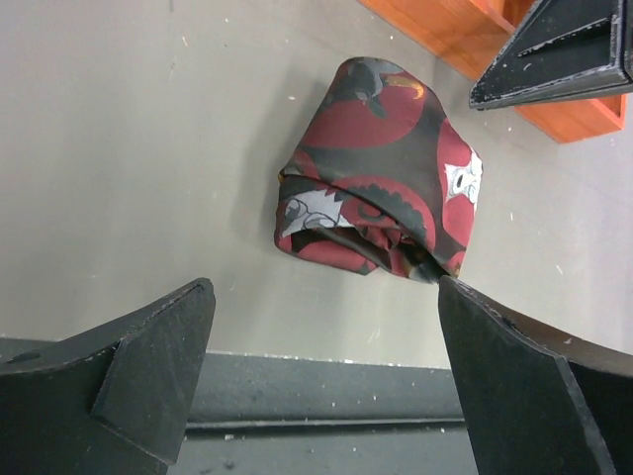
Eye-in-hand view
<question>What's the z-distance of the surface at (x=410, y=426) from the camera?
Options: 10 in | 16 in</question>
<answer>10 in</answer>
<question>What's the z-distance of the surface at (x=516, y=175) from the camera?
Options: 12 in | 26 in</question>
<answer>12 in</answer>
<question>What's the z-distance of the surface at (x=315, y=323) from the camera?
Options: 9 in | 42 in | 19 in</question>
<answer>9 in</answer>
